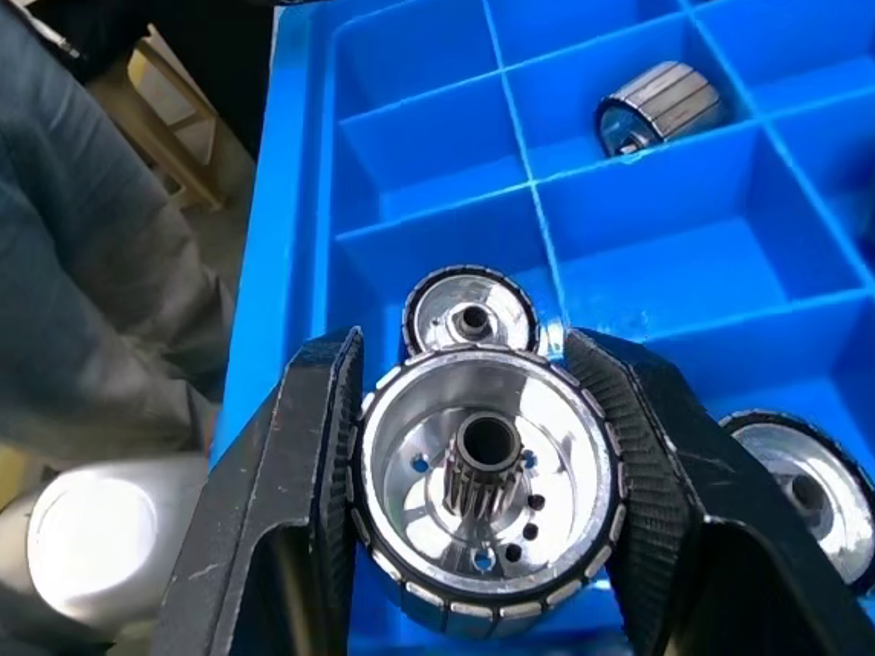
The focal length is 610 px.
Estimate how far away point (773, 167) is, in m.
0.144
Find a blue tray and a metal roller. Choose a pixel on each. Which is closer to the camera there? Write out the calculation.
Blue tray: pixel (436, 94), depth ~ 18.8 cm
Metal roller: pixel (484, 491), depth ~ 7.4 cm
Compare the depths: 7.4 < 18.8
Closer: metal roller
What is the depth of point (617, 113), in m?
0.171
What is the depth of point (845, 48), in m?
0.177
